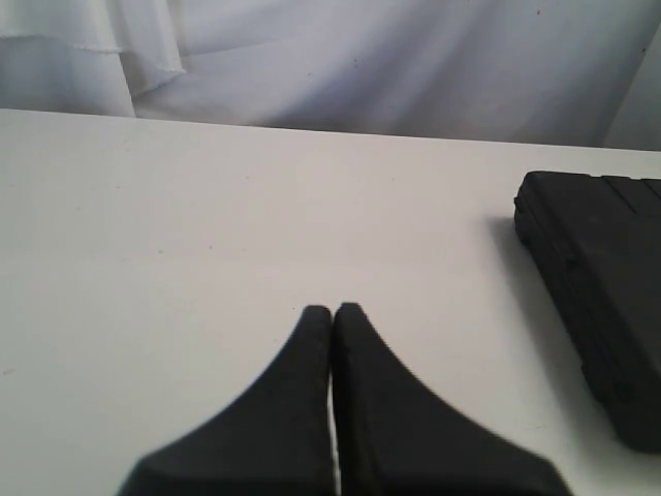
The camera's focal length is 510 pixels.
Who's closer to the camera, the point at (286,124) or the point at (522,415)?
point at (522,415)
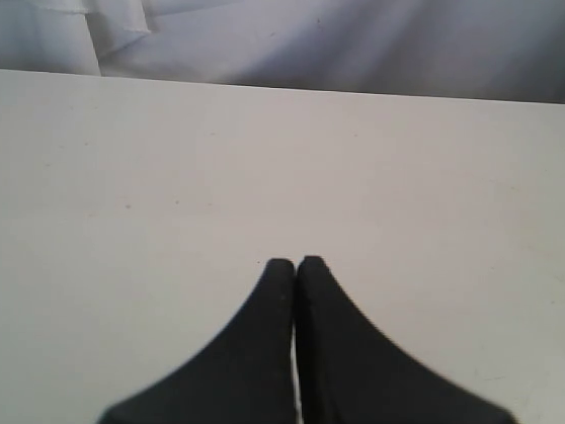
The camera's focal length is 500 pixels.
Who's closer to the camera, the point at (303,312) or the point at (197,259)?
point at (303,312)
